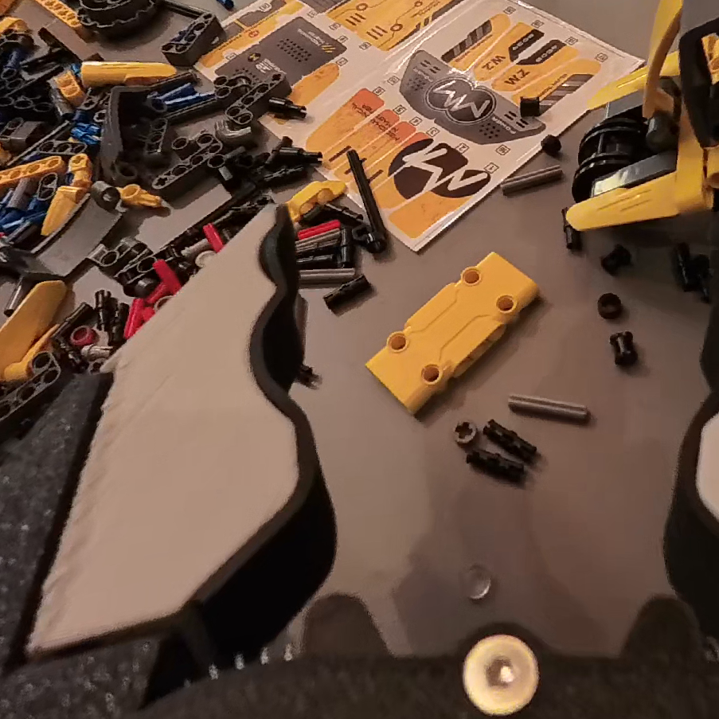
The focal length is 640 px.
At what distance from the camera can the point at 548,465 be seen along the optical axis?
17.9 cm

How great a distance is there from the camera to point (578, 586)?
0.16 metres

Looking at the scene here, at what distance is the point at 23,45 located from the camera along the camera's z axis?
36.1cm

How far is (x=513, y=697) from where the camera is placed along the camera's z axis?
0.182 ft

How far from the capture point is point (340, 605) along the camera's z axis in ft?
0.22

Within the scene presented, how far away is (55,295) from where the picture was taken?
0.27 m

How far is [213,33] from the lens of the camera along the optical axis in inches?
12.78

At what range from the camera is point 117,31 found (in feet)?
1.12

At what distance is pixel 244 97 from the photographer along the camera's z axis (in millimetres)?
286
